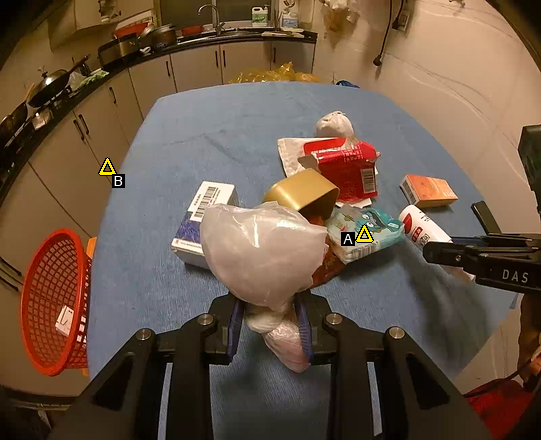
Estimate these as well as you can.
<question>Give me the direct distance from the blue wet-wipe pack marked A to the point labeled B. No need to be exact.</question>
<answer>~134cm</answer>
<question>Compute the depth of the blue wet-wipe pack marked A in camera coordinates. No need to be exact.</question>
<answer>~17cm</answer>
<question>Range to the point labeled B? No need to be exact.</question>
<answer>~92cm</answer>
